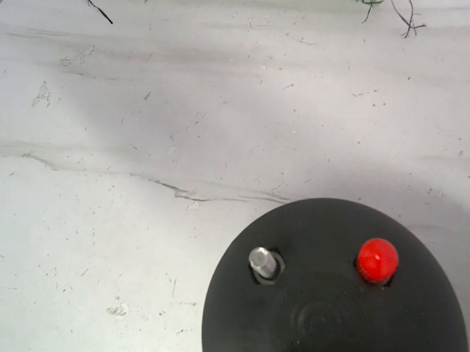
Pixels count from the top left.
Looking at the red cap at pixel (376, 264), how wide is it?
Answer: 0.014 meters
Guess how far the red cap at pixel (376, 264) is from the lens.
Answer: 0.109 meters
